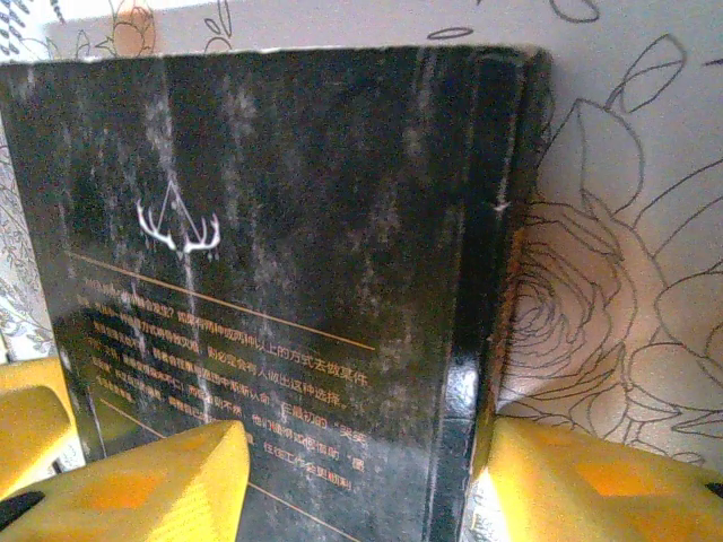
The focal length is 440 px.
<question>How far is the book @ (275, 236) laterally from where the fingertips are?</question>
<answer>left 1.8cm</answer>
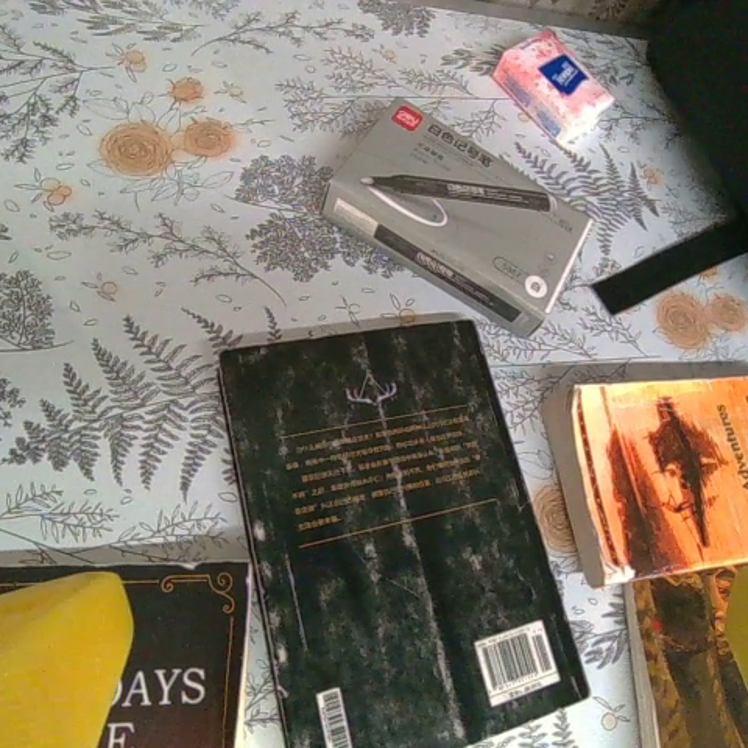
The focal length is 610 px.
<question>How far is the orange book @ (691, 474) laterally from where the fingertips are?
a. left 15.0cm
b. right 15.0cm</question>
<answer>b</answer>
